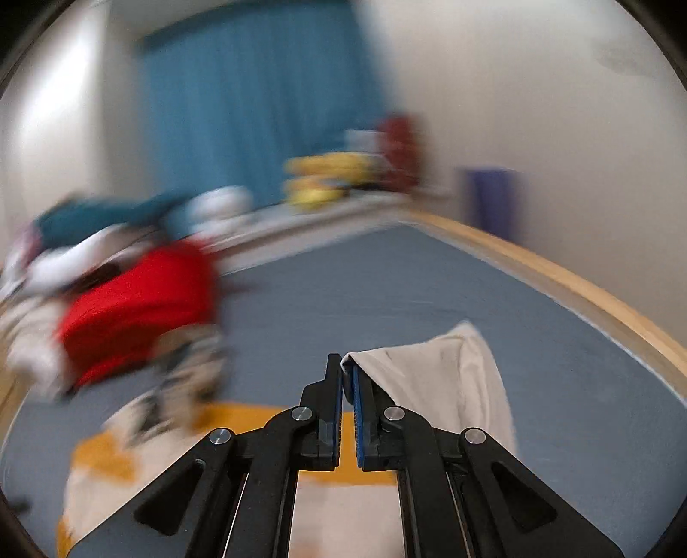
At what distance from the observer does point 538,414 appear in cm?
26.4

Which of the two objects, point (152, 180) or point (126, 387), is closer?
point (126, 387)

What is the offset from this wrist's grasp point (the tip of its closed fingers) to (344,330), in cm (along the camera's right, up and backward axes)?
(-0.2, -4.9, -41.7)

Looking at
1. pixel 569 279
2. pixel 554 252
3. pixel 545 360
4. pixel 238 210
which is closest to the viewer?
pixel 545 360

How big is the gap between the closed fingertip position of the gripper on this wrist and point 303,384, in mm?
339

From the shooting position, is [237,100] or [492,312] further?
[237,100]

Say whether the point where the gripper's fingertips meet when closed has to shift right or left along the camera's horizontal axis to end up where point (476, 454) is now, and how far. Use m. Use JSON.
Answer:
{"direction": "right", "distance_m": 0.036}

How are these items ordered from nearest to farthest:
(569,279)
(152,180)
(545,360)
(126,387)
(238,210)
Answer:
(545,360) < (569,279) < (126,387) < (238,210) < (152,180)

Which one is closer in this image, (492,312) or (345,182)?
(492,312)

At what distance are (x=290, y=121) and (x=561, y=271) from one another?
160.0cm

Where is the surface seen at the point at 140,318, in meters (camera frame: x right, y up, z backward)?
(-0.469, -0.067, -0.471)

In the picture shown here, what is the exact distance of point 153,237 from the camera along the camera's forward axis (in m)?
0.680

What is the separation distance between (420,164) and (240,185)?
108.4 cm

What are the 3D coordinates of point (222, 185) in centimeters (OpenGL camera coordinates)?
(-76.4, 65.0, -143.4)

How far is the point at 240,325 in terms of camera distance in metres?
0.653

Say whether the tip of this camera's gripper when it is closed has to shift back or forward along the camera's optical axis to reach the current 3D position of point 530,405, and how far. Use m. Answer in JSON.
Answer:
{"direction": "forward", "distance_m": 0.152}

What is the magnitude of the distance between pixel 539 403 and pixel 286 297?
0.653m

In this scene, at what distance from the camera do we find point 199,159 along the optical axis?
4.311ft

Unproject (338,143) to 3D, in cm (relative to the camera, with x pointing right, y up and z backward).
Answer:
(-3.8, 93.5, -150.3)

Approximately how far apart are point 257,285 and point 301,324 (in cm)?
32.4

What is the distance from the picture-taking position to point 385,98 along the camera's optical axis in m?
1.414

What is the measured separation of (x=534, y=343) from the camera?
0.374 meters

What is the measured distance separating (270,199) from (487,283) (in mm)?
1385

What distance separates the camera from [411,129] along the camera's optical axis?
91.8 centimetres

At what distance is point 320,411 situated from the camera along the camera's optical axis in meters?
0.083

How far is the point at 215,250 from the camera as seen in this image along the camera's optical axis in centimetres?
96.8

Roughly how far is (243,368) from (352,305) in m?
0.286
